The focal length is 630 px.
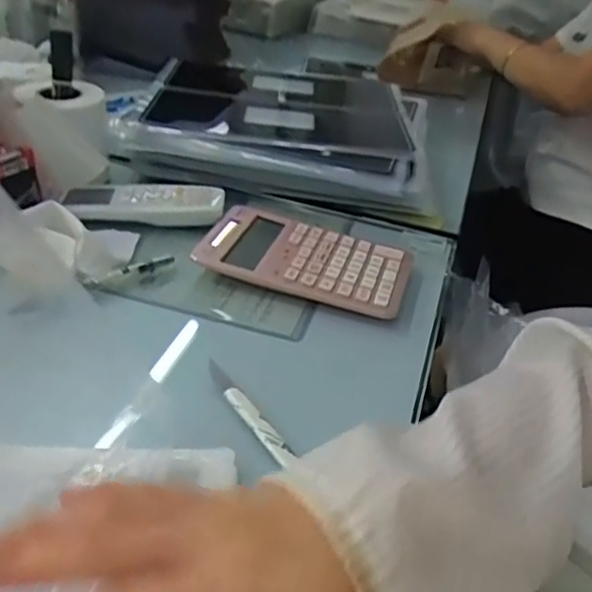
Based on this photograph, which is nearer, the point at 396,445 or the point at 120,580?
the point at 120,580

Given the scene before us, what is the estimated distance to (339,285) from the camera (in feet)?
1.672

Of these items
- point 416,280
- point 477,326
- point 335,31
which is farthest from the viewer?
point 335,31

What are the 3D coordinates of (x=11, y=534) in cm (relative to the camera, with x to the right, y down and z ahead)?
(-10.8, 9.0, 23.7)

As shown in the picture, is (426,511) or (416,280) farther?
(416,280)

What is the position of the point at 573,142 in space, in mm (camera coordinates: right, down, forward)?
(433, -239, 978)

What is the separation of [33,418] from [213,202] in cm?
26.2

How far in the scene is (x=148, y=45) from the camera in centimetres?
117.3

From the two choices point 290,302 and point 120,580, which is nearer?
point 120,580

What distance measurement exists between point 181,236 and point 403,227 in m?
0.219

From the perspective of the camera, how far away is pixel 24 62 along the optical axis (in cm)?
76.1

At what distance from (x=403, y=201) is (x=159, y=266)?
244mm

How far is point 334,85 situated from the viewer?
32.43 inches

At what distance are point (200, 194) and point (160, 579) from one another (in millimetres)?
421

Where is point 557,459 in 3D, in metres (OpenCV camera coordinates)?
(0.123, 0.077, 0.295)

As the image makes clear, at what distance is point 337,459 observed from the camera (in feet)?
0.905

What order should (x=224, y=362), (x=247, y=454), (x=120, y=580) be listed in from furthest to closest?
(x=224, y=362), (x=247, y=454), (x=120, y=580)

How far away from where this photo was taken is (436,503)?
0.256 meters

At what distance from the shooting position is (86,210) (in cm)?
57.5

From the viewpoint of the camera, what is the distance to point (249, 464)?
385 mm

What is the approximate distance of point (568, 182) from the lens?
1.052 meters

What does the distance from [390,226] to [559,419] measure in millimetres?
351

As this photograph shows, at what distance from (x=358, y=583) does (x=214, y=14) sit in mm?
1085
